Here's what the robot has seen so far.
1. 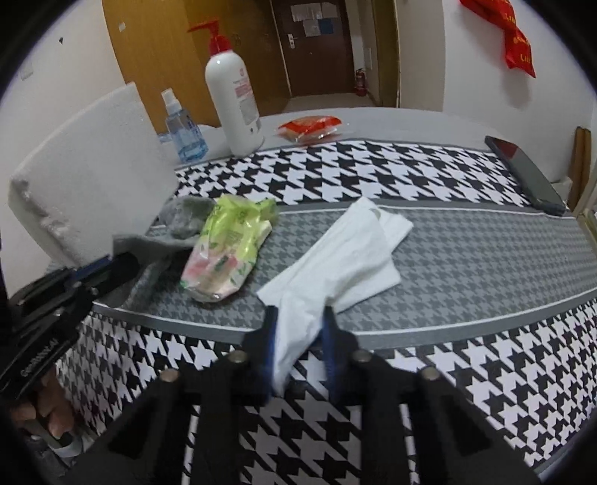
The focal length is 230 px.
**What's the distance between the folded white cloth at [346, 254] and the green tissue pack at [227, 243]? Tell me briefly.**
Straight line: 77 millimeters.

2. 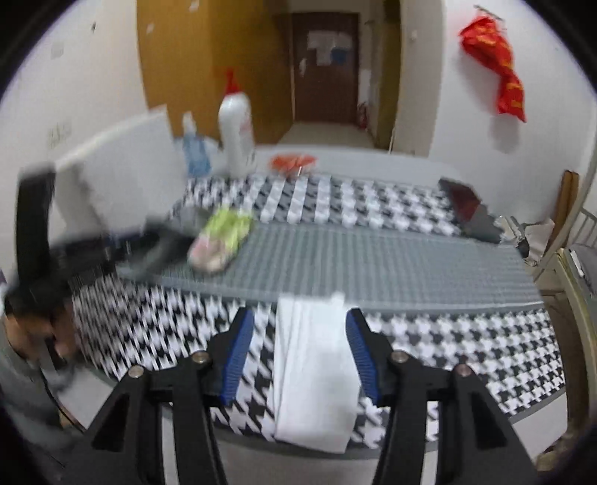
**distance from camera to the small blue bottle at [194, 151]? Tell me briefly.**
That's 379 millimeters.

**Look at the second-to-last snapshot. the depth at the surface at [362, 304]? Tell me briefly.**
It's roughly 133 millimeters from the lens.

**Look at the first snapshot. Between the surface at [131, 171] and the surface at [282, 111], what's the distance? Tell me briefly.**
Looks like 2983 millimeters.

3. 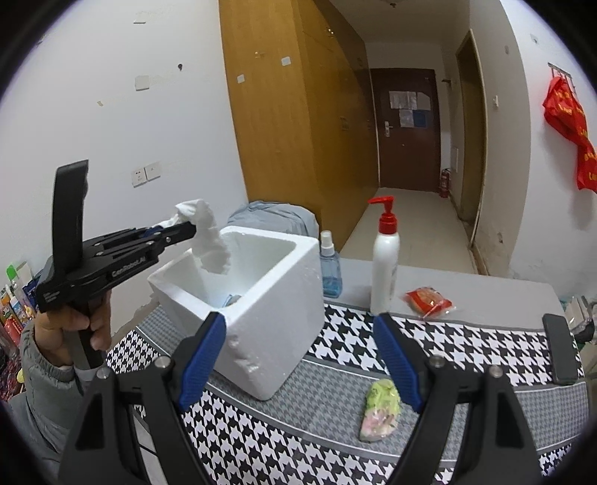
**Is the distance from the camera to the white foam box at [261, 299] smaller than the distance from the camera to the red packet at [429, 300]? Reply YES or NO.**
YES.

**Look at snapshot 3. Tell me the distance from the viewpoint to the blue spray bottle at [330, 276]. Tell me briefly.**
About 413 millimeters.

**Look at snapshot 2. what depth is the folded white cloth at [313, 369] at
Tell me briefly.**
About 160 millimeters from the camera.

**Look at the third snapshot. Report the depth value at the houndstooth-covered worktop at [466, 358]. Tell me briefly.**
Roughly 249 millimeters from the viewpoint.

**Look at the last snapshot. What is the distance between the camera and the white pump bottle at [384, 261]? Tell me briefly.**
The white pump bottle at [384, 261] sits about 314 millimeters away.

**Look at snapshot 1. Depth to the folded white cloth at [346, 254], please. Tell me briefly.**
138 millimeters or so.

